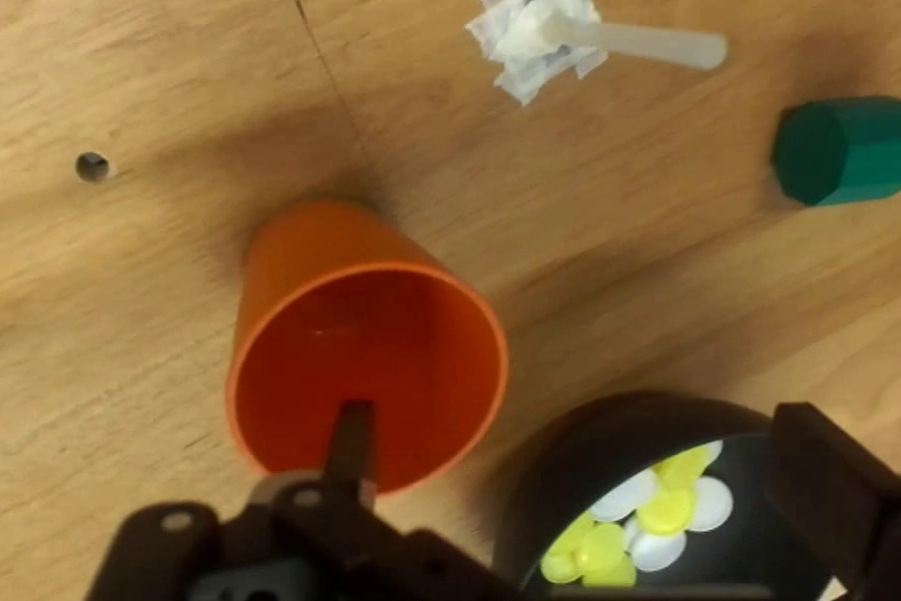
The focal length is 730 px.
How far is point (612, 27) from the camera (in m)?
0.206
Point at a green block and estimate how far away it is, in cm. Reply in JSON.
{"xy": [852, 142], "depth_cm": 25.4}
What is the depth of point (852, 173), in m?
0.258
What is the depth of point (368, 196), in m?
0.260
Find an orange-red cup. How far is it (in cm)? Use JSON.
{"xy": [364, 326], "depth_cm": 26.7}
